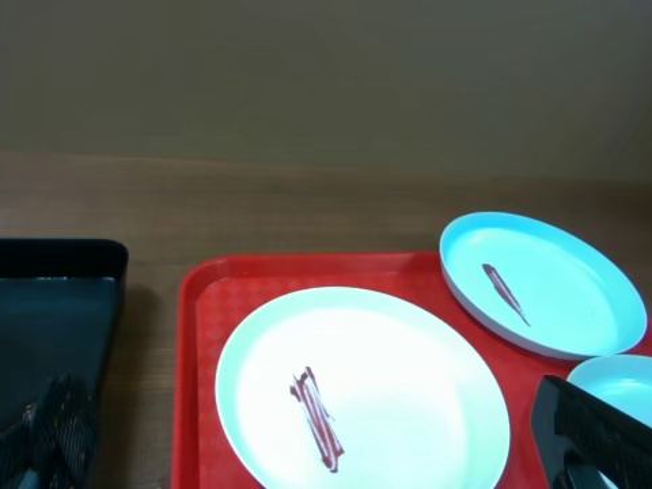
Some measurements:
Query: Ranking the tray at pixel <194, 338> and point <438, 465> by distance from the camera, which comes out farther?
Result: The tray at pixel <194, 338>
